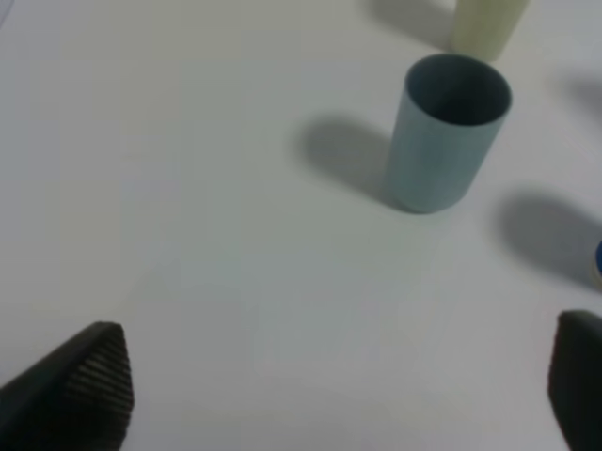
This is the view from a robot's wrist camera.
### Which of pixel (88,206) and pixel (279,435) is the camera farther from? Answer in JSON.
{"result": "pixel (88,206)"}

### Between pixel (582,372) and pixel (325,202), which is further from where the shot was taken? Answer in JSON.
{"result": "pixel (325,202)"}

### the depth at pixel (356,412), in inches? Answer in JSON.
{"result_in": 12.6}

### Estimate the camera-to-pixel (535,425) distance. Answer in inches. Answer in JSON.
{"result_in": 12.6}

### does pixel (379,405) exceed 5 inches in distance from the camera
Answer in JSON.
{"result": true}

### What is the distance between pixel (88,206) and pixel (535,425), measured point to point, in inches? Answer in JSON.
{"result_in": 12.5}

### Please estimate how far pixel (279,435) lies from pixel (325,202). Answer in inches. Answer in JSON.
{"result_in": 6.8}

